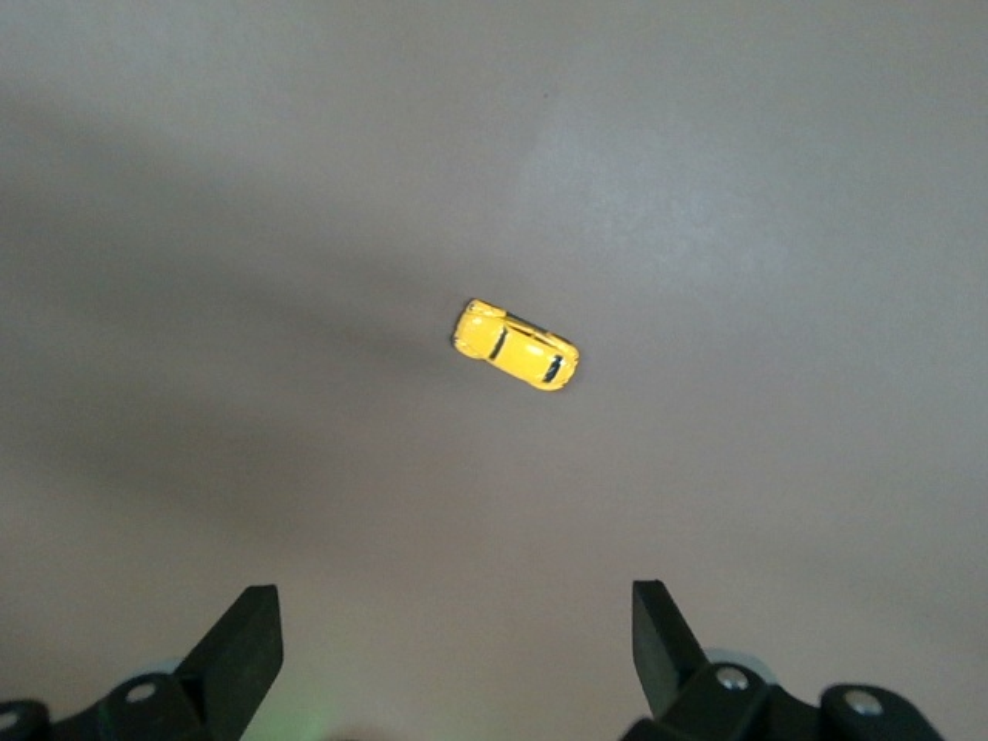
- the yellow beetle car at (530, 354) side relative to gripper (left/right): Right
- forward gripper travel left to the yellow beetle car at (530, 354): 0.33 metres
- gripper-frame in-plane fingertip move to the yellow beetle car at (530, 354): Right: 0.04 metres; up: 0.04 metres
